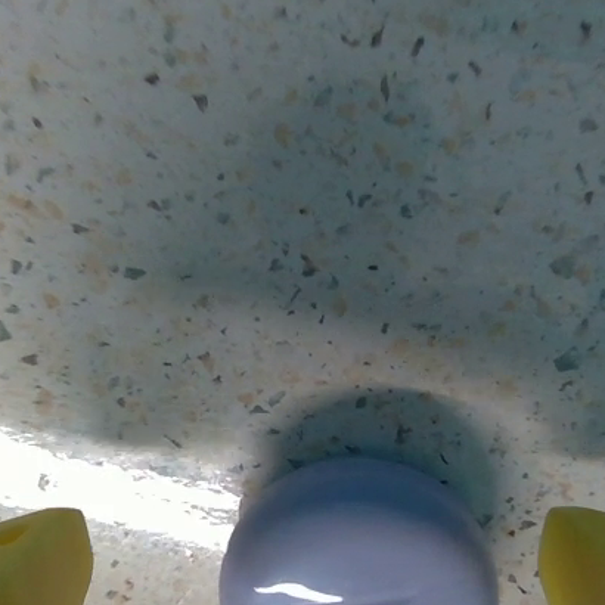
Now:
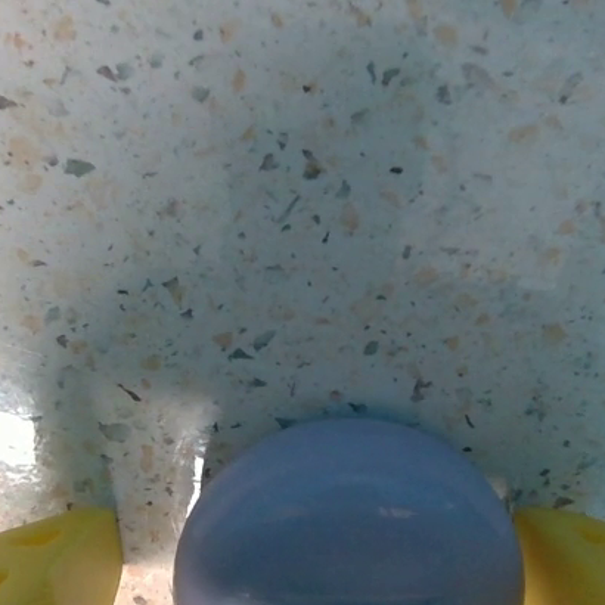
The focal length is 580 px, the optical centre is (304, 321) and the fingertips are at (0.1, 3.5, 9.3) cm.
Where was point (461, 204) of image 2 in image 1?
[424, 291]
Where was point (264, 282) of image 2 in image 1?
[276, 354]
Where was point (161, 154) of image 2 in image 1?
[195, 261]
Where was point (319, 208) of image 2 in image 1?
[315, 297]
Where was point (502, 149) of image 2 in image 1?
[454, 249]
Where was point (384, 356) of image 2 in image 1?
[371, 408]
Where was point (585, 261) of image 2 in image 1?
[526, 331]
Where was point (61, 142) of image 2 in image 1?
[121, 255]
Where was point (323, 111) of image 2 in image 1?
[315, 226]
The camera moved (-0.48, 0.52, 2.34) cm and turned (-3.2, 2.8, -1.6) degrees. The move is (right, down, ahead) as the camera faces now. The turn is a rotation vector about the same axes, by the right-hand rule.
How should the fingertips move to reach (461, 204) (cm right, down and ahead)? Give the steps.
Match in image 1: (424, 291)
Lens distortion: small
With the camera's turn undone = (424, 291) rotated by (3.2, -2.8, 1.6) degrees = (396, 262)
Parallax in x = 396 − 461 = -65 px
Pixels from centre = 396 − 304 = 92 px
Depth = (focal length × move right − pixels from centre × move ahead) / parallax = (580 × (-0.48) − 92 × 2.34) / (-65) = (-278.4 − 215.28) / (-65) = -493.68 / (-65) = 7.6 cm
Right of the camera = (x − centre x) × depth / focal length = (461 − 304) × 7.6 / 580 = 2.1 cm
Down from the camera = (y − centre y) × depth / focal length = (204 − 321) × 7.6 / 580 = -1.5 cm
From the fingertips = (right, down, depth) − fingertips = (2.1, -1.5, 7.6) − (0.1, 3.5, 9.3) = (2.0, -5.0, -1.7) cm
Between the fingers? no
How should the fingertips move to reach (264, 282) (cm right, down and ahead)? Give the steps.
Match in image 1: (276, 354)
Lens distortion: small
With the camera's turn undone = (276, 354) rotated by (3.2, -2.8, 1.6) degrees = (247, 320)
Parallax in y = 320 − 282 = 38 px
Pixels from centre = 320 − 321 = -1 px
Depth = (focal length × move down − pixels from centre × move ahead) / parallax = (580 × 0.52 − (-1) × 2.34) / 38 = (301.6 − (-2.34)) / 38 = 303.94 / 38 = 8.0 cm
Right of the camera = (x − centre x) × depth / focal length = (264 − 304) × 8.0 / 580 = -0.6 cm
Down from the camera = (y − centre y) × depth / focal length = (282 − 321) × 8.0 / 580 = -0.5 cm
From the fingertips = (right, down, depth) − fingertips = (-0.6, -0.5, 8.0) − (0.1, 3.5, 9.3) = (-0.7, -4.0, -1.3) cm
Between the fingers? no
